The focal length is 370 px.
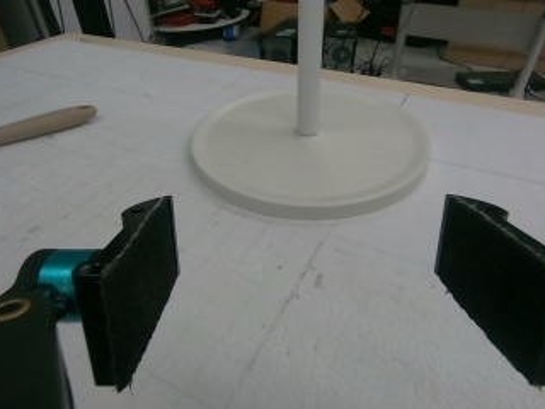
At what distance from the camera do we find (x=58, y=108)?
41.7cm

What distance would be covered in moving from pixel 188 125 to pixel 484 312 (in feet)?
1.11

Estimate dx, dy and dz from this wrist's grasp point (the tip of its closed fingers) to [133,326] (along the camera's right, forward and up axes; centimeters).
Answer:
(-3.6, -3.7, -1.8)

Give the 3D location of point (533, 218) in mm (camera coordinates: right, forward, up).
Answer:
(182, 258, -10)

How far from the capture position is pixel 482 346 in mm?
185

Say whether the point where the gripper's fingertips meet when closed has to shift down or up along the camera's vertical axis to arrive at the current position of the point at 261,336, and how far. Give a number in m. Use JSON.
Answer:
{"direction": "down", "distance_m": 0.062}

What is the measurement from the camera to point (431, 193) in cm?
28.2

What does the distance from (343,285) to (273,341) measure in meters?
0.05

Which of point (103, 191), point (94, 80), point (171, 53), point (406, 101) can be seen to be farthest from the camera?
point (171, 53)

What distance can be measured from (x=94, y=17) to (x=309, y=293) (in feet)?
5.01

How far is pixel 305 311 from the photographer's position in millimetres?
203

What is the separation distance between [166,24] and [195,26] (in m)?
0.24

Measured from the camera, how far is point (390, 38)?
2727 mm

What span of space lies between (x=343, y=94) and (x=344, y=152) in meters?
0.12

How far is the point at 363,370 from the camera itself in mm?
177

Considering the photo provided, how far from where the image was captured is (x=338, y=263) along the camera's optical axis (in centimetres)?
22.9

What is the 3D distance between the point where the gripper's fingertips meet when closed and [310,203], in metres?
0.15

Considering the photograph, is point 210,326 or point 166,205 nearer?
point 166,205

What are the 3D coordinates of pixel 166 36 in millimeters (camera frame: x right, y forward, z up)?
(-837, 2892, 1321)

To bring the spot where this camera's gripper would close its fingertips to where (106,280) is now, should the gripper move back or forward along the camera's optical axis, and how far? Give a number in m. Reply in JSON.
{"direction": "back", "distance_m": 0.047}

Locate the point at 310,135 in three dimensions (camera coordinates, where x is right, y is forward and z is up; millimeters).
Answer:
(34, 329, 61)

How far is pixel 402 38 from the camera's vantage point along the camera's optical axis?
1880 millimetres

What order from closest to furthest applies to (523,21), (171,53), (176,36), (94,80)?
(94,80) < (171,53) < (523,21) < (176,36)

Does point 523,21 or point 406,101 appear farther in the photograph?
point 523,21

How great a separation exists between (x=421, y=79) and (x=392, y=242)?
7.343 feet

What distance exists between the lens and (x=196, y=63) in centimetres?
52.4

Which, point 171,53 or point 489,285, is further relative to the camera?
point 171,53
